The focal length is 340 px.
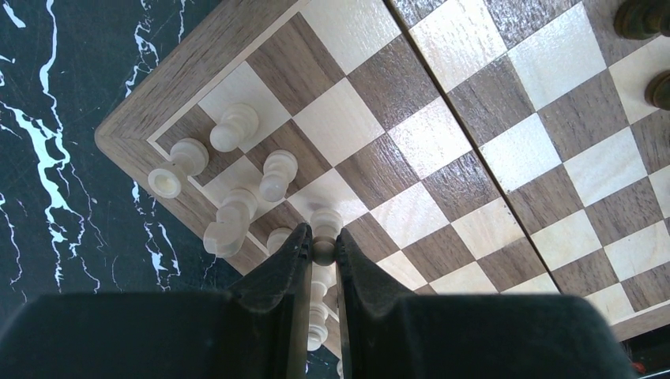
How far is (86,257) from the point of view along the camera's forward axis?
231mm

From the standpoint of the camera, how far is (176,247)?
0.224 m

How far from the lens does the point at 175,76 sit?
14.6 cm

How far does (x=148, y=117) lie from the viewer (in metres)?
0.155

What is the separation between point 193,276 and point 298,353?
0.577 ft

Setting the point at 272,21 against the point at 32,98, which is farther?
the point at 32,98

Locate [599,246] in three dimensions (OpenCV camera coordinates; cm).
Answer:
(14.4, 2.9, 18.0)

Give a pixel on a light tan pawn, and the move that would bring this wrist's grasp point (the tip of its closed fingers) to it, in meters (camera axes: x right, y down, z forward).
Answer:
[325, 219], offset (0.001, -0.005, 0.014)

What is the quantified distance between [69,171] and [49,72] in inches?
2.25

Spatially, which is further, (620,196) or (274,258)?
(620,196)

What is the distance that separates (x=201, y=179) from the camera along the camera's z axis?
0.558ft

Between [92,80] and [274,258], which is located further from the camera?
[92,80]

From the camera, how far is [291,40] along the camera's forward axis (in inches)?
5.38

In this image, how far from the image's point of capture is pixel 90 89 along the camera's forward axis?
0.574ft

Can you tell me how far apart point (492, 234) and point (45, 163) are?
0.255 metres

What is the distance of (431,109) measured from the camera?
0.148 metres

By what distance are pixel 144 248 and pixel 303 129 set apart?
0.147 metres

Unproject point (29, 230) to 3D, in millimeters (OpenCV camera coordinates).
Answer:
(-197, 25, 222)
